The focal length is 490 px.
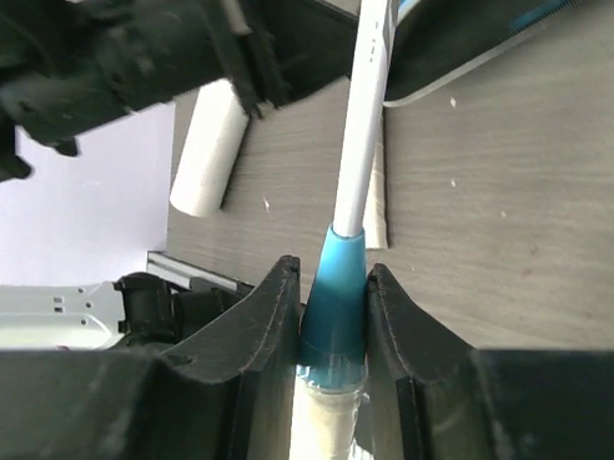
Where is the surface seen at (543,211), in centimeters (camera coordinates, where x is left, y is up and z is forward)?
(-15.3, 1.2, 30.4)

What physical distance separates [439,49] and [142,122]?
2.278 feet

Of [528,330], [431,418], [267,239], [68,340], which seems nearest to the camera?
[431,418]

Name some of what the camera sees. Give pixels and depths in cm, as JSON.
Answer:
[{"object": "racket", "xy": [370, 100], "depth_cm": 11.1}]

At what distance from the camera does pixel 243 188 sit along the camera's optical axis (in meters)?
0.629

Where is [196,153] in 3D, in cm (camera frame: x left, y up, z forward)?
(13.6, 9.5, 61.2)

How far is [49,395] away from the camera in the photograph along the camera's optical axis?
1.34 inches

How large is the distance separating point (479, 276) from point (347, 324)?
24.5 centimetres

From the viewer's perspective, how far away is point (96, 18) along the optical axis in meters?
0.239

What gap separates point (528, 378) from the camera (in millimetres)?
33

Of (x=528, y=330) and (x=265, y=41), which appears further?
(x=528, y=330)

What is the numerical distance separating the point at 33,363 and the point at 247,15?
23.2 cm

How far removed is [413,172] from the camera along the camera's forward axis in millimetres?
395

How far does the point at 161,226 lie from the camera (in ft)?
2.999

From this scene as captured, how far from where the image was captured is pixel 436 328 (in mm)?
90

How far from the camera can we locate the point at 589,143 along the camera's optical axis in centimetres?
28.0

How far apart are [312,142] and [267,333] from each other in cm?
43.4
